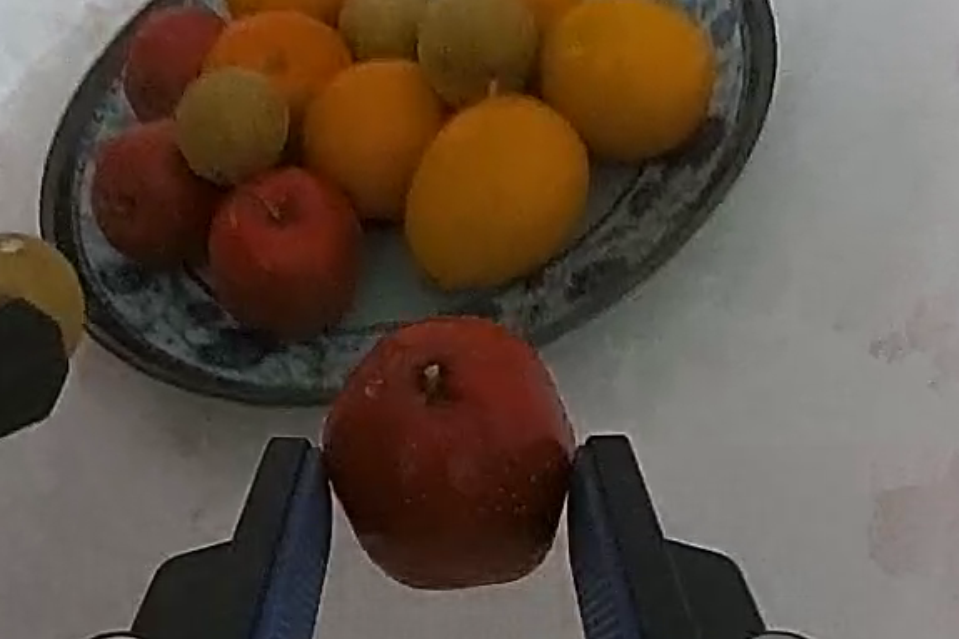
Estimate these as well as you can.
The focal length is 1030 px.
For a two-finger grasp, how wide is the red apple at (447, 441), in centimetres? A rough figure will do. Just the number.
Answer:
3
How much distance separates the camera from the red apple at (447, 441), in centimetres? A rough figure will do. Just the number.
Answer:
11
Taking depth into account, what's the distance between the small brown fruit at (474, 42) and the red apple at (447, 441), in centimetres? A rough figure will do. Just the number.
Answer:
10
